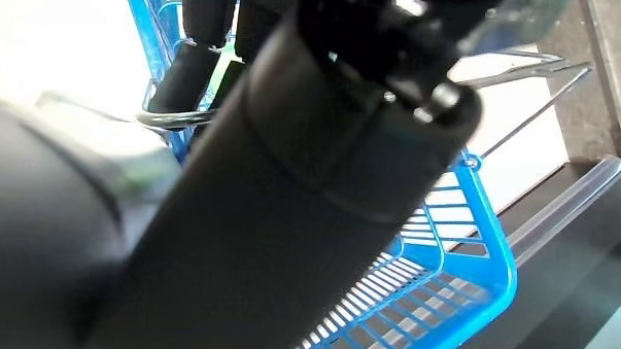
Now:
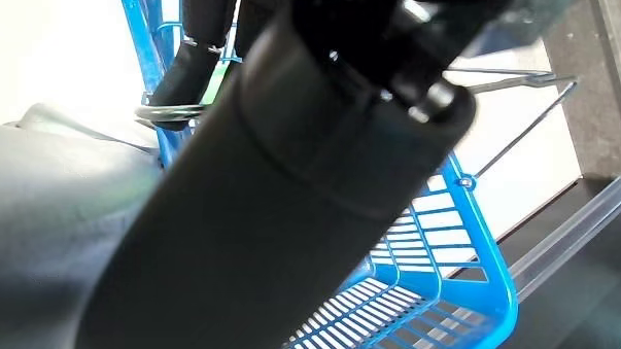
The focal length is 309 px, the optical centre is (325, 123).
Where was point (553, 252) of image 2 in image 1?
[539, 230]
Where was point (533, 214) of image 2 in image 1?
[522, 196]
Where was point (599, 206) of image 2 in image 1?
[584, 187]
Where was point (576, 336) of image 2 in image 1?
[561, 309]
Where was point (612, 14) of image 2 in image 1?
[597, 2]
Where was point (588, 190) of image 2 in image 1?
[574, 173]
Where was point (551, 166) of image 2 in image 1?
[539, 150]
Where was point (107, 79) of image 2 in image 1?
[109, 68]
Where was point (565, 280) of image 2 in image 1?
[551, 256]
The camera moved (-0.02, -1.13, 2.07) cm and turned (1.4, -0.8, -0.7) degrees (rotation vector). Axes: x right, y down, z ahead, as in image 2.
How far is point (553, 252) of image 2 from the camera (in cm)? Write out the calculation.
In image 1: (539, 230)
Lens distortion: small
Corrected for the turn = (539, 230) rotated by (-1.4, 0.8, 0.7) degrees = (546, 242)
Parallax in y = 242 - 252 = -10 px
Pixels from centre = 242 - 123 = 119 px
Depth = (focal length * move down - pixels from centre * move ahead) / parallax = (309 * (-1.13) - 119 * 2.07) / (-10) = (-349.17 - 246.33) / (-10) = -595.5 / (-10) = 59.5 cm
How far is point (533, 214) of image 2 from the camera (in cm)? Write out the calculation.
In image 1: (522, 196)
Lens distortion: small
Corrected for the turn = (522, 196) rotated by (-1.4, 0.8, 0.7) degrees = (528, 207)
Parallax in y = 207 - 214 = -7 px, too small to triangulate
Depth by eye ~ 75.2 cm
